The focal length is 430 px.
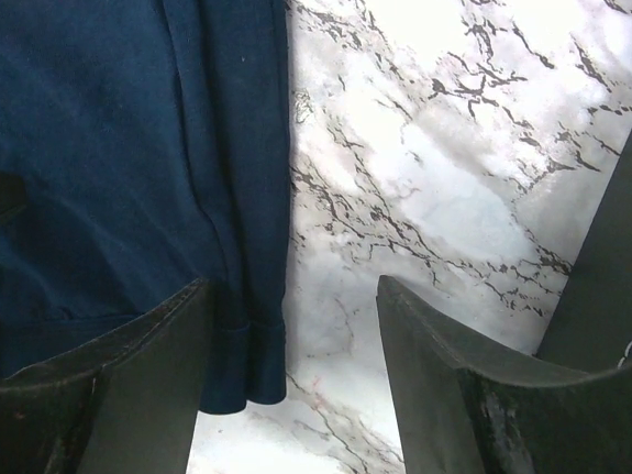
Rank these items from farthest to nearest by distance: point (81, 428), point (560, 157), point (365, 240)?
point (365, 240)
point (560, 157)
point (81, 428)

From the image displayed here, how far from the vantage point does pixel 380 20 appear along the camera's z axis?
127 millimetres

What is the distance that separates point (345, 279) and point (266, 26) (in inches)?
3.44

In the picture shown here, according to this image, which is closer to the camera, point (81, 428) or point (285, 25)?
point (81, 428)

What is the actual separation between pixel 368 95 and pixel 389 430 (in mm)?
127

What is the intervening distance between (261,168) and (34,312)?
0.417 ft

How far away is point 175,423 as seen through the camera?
0.341ft

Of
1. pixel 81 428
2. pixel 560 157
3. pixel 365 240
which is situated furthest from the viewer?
pixel 365 240

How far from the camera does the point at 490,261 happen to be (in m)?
0.14

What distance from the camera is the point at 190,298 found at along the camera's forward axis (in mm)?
121

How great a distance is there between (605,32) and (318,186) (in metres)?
0.09

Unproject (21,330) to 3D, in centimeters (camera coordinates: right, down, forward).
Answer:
(-13.3, 4.2, 19.3)

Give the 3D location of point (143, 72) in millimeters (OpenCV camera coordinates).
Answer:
(-58, -55, 142)

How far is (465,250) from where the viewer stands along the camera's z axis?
0.467 feet

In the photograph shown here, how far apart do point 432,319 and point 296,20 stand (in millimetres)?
98

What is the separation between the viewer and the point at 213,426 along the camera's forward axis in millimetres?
193

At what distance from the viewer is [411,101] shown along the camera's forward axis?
0.13m

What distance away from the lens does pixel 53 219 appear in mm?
169

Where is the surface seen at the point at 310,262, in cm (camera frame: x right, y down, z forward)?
(-0.2, 0.9, 15.7)

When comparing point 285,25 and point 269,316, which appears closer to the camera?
point 285,25

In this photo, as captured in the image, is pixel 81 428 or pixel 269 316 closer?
pixel 81 428

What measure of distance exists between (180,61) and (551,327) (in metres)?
0.15

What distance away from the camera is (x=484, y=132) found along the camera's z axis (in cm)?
13.0
